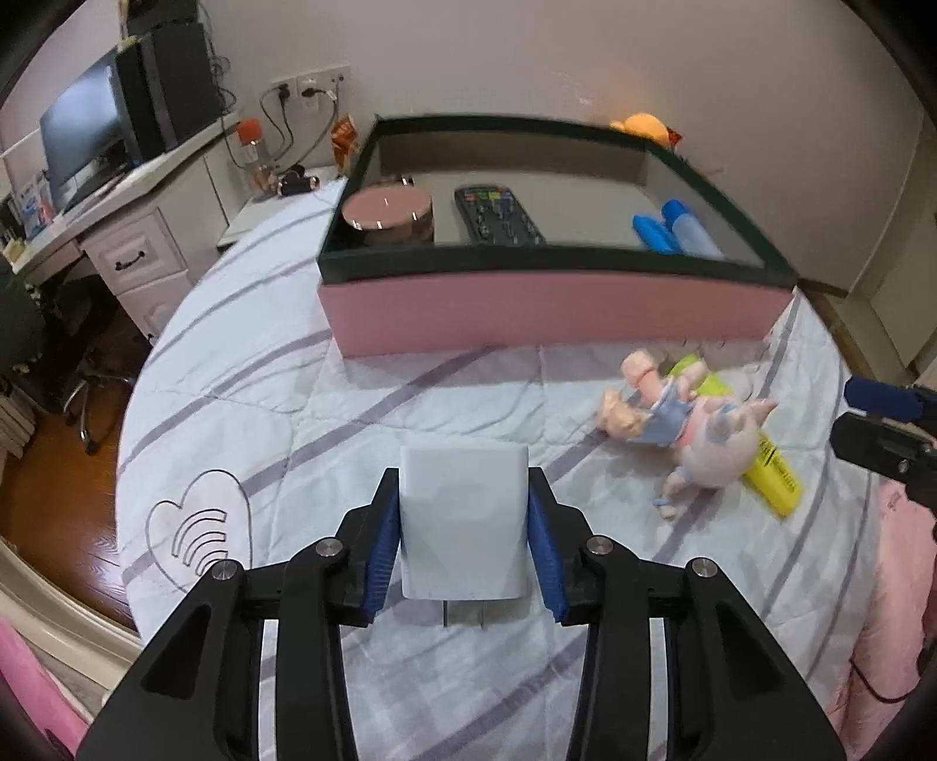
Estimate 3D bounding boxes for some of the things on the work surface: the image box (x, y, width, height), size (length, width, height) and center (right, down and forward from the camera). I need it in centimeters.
1. pink pig toy: [597, 351, 180, 168], [7.0, 5.3, 5.2], [8.8, 1.6, 12.5] cm

